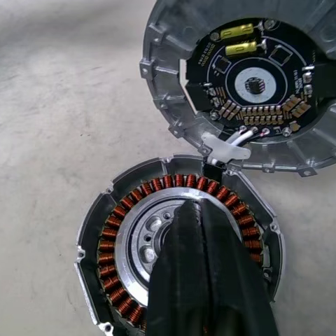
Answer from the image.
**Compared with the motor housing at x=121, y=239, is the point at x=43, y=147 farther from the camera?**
yes

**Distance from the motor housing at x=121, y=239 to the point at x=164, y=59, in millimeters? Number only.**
80

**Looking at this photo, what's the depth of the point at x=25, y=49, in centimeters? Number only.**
27.1

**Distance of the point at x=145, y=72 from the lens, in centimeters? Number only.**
11.6

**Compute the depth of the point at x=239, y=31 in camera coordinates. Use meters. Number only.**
0.096

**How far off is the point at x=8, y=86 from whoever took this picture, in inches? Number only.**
9.5

